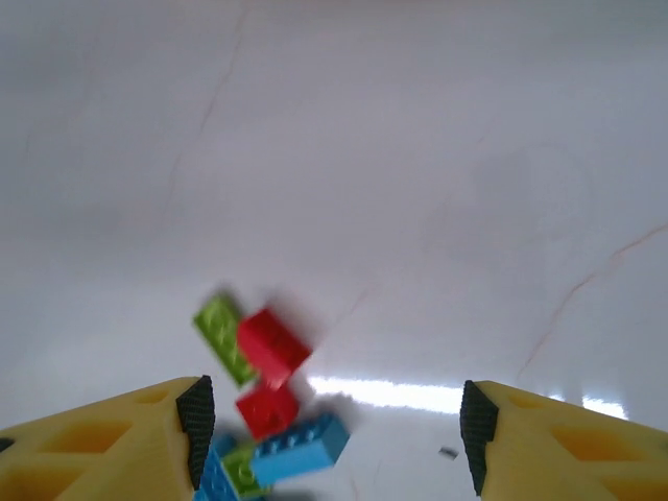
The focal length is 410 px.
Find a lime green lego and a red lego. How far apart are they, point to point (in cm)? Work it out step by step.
Lime green lego: at (216, 320), depth ≈ 30.1 cm
Red lego: at (269, 409), depth ≈ 28.2 cm
Difference across the image ≈ 7.2 cm
Depth difference = 30.1 − 28.2 = 1.9 cm
Distance = √(difference across the image² + depth difference²) = √(7.2² + 1.9²) = 7.4 cm
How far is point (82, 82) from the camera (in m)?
0.322
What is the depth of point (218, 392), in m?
0.323
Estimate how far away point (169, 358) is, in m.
0.336
